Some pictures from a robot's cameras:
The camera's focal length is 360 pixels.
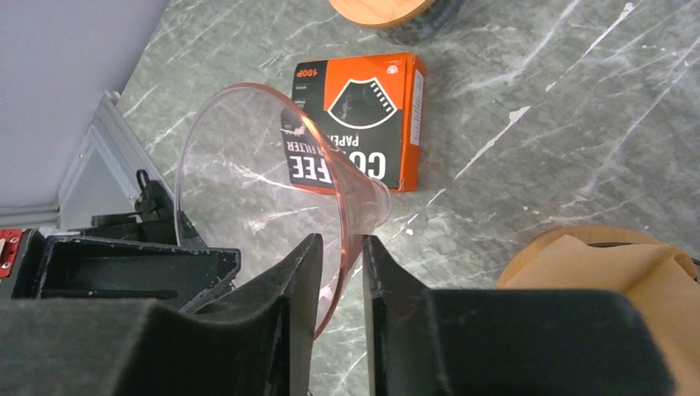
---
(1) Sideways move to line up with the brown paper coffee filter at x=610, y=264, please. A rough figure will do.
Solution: Right: 4 in
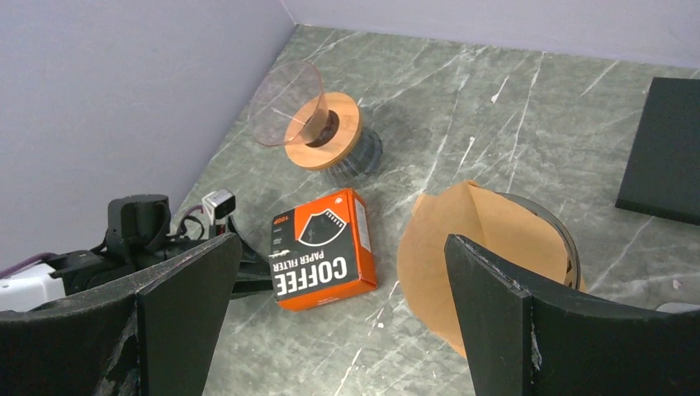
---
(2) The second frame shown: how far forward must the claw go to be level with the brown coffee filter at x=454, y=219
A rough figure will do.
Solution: About 3 in
